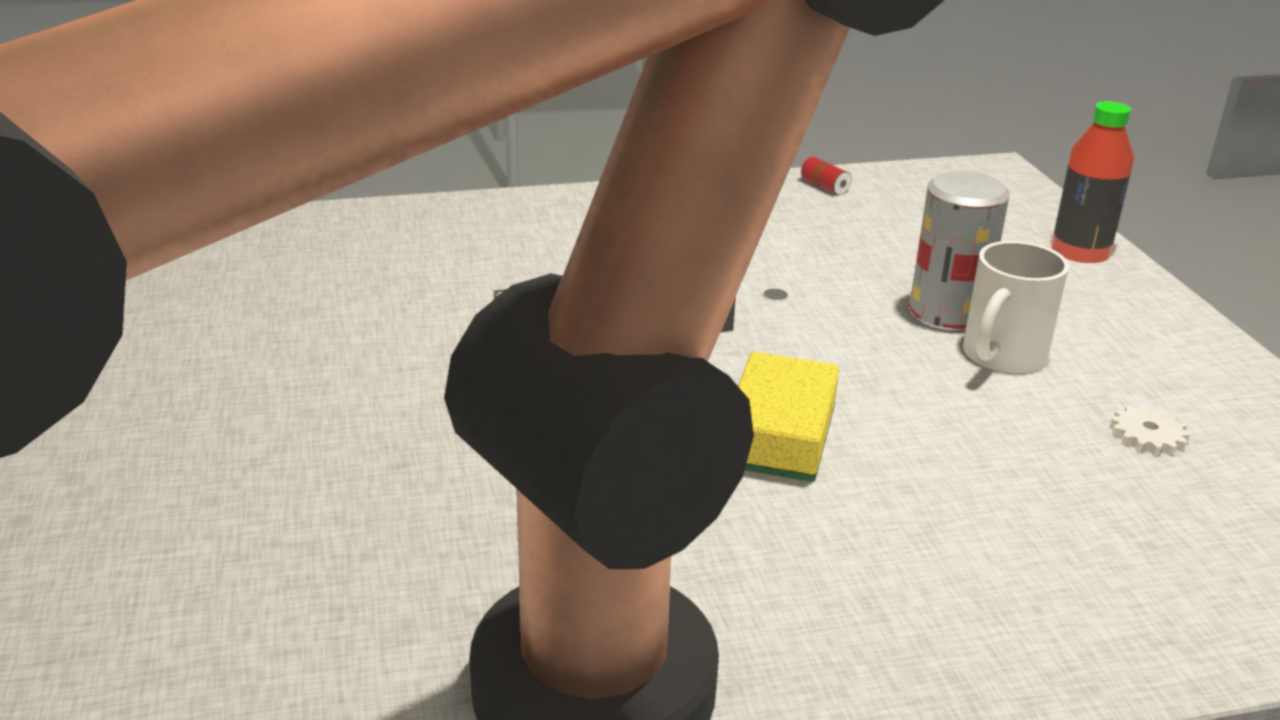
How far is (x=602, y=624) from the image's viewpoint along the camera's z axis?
0.630 metres

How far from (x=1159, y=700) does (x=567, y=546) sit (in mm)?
360

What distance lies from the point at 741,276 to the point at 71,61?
302mm

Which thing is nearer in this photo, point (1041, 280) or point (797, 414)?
point (797, 414)

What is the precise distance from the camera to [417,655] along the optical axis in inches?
28.65

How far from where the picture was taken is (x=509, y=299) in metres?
0.611

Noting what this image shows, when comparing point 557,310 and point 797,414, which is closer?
point 557,310

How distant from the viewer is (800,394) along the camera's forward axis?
0.909 m

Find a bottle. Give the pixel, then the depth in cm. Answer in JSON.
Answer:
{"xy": [1095, 187], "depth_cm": 114.7}

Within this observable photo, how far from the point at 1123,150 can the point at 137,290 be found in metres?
0.883

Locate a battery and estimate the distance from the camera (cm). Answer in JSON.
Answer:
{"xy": [826, 175], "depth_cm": 130.1}

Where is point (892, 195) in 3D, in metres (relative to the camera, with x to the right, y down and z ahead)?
(0.263, -0.171, 1.310)

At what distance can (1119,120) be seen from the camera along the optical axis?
112.5 cm

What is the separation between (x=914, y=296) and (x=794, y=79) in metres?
0.565

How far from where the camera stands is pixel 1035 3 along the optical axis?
445.9cm

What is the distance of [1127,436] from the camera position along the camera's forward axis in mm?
924

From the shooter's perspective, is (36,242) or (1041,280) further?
(1041,280)

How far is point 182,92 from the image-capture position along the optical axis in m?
0.379

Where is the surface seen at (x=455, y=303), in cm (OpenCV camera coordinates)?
(-16.0, -4.9, 108.8)
